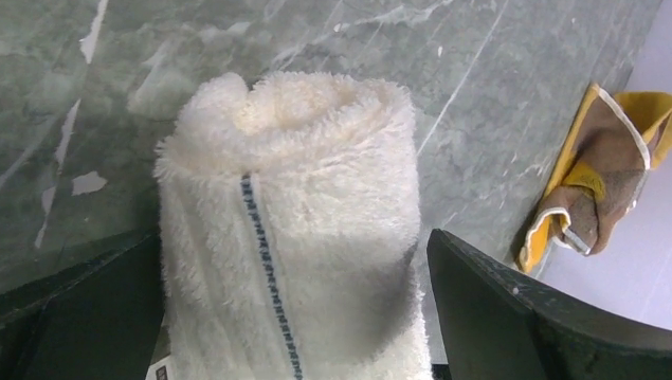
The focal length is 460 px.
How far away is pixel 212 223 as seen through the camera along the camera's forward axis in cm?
11.4

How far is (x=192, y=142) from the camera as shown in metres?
0.111

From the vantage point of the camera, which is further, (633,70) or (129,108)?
(633,70)

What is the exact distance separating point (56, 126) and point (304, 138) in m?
0.065

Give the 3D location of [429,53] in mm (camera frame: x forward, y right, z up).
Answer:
(228, 46, 68)

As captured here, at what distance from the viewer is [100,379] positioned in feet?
0.318

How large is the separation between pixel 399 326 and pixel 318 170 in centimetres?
5.7

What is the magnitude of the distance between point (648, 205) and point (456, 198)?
417mm

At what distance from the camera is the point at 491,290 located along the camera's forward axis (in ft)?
0.315

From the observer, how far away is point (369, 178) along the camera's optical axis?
4.48 inches

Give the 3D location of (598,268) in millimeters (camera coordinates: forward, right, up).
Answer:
(612, 346, -103)

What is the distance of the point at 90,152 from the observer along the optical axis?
12.3cm

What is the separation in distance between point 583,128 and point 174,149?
46.5 centimetres

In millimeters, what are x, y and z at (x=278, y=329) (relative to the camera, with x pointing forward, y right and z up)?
(124, -16, -38)

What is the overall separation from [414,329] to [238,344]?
2.10 inches

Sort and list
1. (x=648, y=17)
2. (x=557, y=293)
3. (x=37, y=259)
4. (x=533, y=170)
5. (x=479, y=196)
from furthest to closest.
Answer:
(x=648, y=17)
(x=533, y=170)
(x=479, y=196)
(x=37, y=259)
(x=557, y=293)

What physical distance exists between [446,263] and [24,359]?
3.89 inches

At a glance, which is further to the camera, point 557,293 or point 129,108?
point 129,108

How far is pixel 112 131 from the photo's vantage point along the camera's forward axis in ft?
0.413

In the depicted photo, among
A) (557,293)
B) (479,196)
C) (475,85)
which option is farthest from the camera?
(479,196)

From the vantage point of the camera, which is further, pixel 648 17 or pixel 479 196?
pixel 648 17

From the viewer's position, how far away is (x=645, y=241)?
1.920ft

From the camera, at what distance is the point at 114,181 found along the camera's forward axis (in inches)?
5.16
